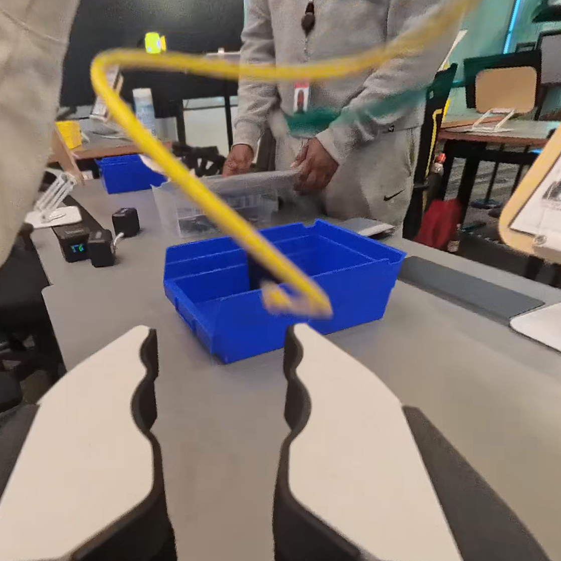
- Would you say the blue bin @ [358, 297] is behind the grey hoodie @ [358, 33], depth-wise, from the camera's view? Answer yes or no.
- no
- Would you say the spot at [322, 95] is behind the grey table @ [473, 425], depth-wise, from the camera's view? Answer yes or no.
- yes
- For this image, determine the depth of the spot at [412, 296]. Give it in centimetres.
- 71.7 centimetres
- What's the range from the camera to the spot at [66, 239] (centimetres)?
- 88.0 centimetres
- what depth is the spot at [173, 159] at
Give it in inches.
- 10.4 inches
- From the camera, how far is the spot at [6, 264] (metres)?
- 1.256 metres
